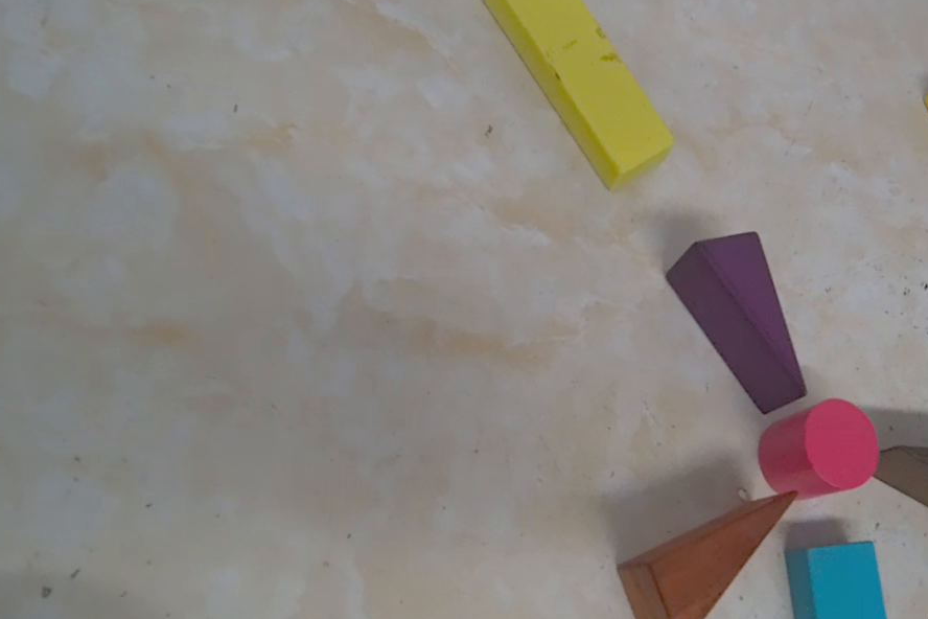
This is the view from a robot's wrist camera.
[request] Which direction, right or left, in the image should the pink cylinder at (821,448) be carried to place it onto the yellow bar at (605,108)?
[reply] left
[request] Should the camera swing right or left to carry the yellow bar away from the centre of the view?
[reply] left
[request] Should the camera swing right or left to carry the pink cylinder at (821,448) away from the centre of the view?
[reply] left
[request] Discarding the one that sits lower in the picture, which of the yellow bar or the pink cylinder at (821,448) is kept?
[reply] the yellow bar
